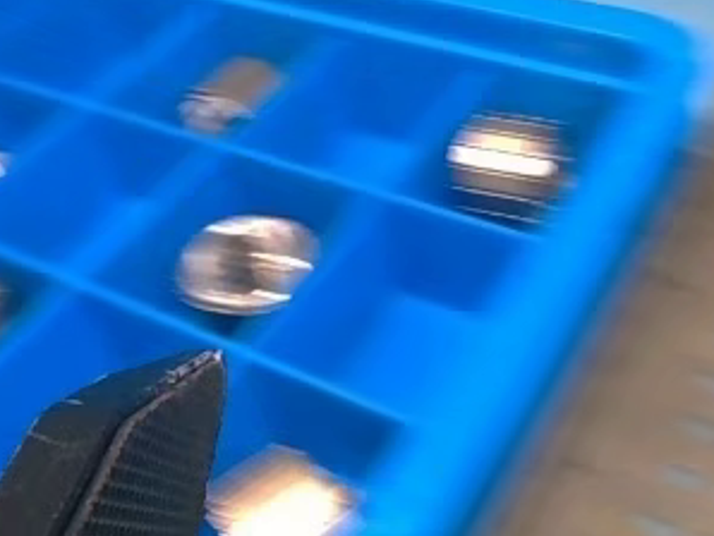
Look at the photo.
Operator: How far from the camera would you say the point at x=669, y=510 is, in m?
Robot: approx. 0.213 m
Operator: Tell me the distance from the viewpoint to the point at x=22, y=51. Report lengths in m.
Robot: approx. 0.332 m
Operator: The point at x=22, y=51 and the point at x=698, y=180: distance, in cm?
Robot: approx. 23.0 cm
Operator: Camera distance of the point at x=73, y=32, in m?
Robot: approx. 0.342 m
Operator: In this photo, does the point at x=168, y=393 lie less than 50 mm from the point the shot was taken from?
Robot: nope
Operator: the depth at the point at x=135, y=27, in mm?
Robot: approx. 345 mm
